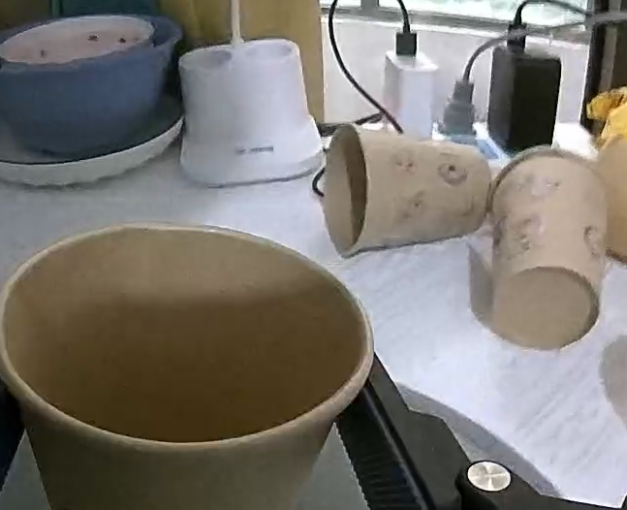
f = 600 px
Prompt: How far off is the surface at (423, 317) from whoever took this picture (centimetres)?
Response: It's roughly 28 cm from the lens.

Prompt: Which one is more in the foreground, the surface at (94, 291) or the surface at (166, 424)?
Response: It looks like the surface at (94, 291) is nearer.

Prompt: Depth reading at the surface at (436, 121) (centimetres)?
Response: Maybe 39 cm.

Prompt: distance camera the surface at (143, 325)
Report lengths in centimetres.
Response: Somewhere near 13 cm.

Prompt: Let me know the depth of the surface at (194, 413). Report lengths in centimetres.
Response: Around 15 cm.

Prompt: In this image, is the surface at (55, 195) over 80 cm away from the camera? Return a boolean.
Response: False

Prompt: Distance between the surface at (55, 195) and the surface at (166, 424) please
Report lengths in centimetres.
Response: Somewhere around 27 cm.

